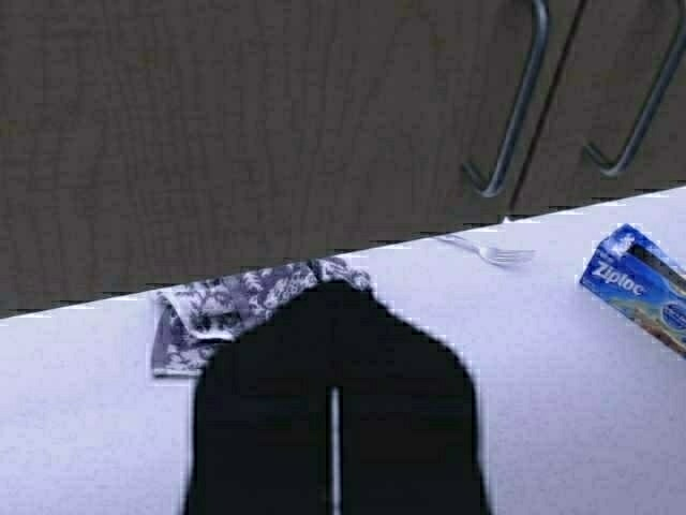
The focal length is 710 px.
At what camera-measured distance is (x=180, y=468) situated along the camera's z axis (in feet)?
2.014

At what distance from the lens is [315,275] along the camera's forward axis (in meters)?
0.713

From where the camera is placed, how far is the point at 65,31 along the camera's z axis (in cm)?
24.5

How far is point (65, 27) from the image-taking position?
24.5 cm

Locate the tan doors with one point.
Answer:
(269,129)

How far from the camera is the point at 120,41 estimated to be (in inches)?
10.03

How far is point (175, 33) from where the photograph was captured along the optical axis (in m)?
0.259

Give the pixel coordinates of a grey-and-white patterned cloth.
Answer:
[230,306]
